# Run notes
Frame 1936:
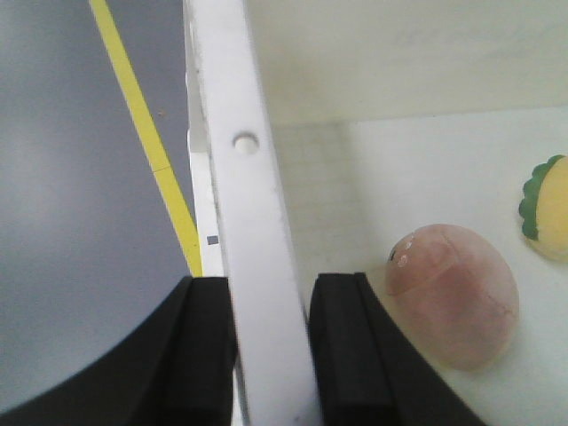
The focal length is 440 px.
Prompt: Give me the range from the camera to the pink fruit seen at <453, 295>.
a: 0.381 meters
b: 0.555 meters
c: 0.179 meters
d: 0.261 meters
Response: d

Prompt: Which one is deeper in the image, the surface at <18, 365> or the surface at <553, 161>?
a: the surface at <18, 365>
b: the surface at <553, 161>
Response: a

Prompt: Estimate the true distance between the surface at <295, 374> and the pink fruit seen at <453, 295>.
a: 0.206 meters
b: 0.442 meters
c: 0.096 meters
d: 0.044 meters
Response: a

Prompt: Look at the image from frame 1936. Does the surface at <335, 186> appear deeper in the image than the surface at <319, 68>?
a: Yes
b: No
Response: a

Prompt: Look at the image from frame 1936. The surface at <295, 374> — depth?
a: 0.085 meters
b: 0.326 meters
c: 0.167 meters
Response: a

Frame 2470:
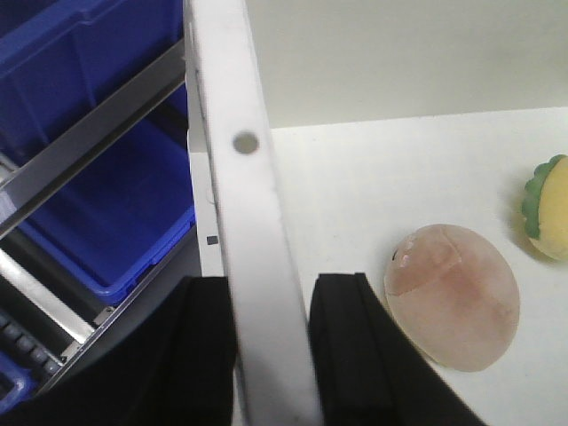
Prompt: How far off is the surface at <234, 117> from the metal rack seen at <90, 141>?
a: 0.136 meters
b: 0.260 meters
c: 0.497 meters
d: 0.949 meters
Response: c

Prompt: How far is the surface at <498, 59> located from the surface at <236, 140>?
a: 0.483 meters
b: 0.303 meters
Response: b

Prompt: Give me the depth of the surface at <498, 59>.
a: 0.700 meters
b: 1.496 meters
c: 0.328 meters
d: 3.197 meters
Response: c

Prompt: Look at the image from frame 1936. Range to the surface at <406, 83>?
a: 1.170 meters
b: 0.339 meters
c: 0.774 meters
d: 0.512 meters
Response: b

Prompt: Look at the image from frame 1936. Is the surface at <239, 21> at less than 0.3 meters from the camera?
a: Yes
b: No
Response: a

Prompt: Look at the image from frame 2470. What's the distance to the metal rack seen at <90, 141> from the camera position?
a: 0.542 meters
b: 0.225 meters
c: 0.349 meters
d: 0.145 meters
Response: a

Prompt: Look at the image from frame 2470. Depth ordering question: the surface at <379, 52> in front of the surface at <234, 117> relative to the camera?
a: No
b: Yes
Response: a

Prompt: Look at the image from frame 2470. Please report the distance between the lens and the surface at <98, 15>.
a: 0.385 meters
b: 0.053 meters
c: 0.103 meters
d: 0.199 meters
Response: a

